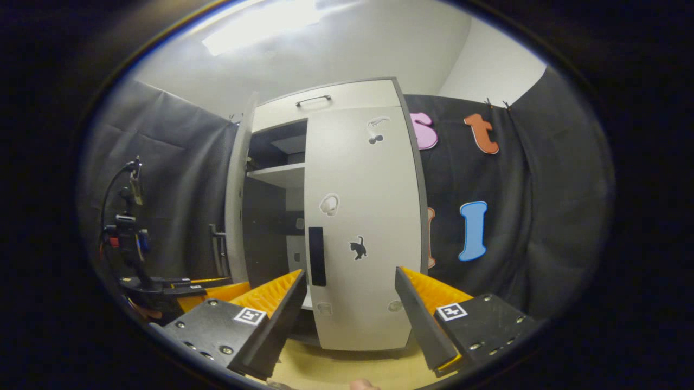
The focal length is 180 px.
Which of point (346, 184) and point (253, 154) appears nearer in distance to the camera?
point (346, 184)

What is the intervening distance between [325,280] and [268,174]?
388 mm

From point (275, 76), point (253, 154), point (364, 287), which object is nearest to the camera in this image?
point (364, 287)

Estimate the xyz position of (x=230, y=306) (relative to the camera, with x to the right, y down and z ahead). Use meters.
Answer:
(-0.067, 0.070, 0.064)

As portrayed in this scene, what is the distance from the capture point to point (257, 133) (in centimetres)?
48.1

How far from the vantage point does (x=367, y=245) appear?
0.35 metres

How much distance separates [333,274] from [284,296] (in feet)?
0.93

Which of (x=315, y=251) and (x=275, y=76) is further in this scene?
(x=275, y=76)

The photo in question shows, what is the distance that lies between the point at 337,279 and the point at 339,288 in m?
0.03

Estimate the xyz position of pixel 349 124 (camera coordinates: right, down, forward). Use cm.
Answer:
(0.3, -21.4, 40.6)

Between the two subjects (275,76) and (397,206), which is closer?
(397,206)

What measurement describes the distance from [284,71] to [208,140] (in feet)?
4.01

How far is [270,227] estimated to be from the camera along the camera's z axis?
60.8 centimetres

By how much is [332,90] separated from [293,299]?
58.9 centimetres

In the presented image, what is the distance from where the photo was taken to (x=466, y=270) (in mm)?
598

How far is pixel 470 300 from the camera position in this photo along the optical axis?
0.07m

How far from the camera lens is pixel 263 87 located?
1307 millimetres

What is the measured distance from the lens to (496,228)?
22.25 inches

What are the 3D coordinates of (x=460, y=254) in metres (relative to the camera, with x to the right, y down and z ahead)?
(0.491, 0.278, 0.613)

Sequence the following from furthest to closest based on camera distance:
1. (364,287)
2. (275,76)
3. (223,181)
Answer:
1. (275,76)
2. (223,181)
3. (364,287)

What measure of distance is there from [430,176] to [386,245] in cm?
47.8

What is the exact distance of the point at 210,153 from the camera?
65.3 cm

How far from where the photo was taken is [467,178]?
630mm
